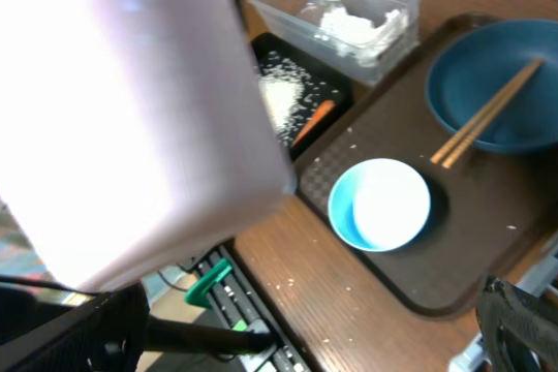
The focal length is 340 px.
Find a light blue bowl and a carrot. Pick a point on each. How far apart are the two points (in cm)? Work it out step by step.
Light blue bowl: at (379, 203), depth ≈ 44.9 cm
Carrot: at (313, 122), depth ≈ 52.6 cm
Difference in the image plane ≈ 15.0 cm
Depth difference = 52.6 - 44.9 = 7.7 cm
Total distance = √(difference in the image plane² + depth difference²) = √(15.0² + 7.7²) = 16.9 cm
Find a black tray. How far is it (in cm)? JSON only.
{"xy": [277, 93], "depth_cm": 63.1}
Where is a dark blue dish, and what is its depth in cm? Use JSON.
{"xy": [556, 103], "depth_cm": 41.7}
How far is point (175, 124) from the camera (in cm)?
6.5
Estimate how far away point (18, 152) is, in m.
0.062
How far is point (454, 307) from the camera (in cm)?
36.4
